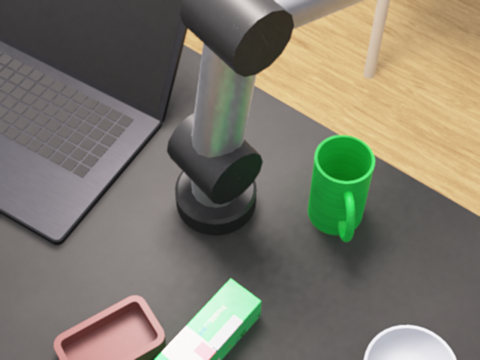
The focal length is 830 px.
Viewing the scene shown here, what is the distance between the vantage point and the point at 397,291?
973mm

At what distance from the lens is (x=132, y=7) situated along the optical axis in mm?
1060

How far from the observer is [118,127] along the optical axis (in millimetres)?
1093

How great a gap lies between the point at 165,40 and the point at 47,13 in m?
0.188

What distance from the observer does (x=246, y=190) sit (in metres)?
1.010

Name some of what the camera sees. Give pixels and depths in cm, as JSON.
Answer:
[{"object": "mug", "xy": [337, 194], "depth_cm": 94.3}]

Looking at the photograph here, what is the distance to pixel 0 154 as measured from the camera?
1.068 m

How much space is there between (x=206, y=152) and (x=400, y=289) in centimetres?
28.3

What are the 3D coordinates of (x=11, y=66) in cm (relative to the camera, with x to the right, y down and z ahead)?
(-31.9, -15.9, 115.3)

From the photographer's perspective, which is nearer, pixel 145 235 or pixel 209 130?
pixel 209 130

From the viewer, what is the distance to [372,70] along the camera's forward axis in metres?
2.050

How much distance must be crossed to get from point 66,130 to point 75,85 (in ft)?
0.259

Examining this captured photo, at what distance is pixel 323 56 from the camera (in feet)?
6.941

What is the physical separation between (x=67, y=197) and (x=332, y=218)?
331 millimetres

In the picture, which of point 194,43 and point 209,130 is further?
point 194,43

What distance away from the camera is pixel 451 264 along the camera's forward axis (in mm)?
993

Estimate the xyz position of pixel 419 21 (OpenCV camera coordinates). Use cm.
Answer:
(47.6, -42.1, 218.8)

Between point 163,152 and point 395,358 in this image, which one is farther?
point 163,152
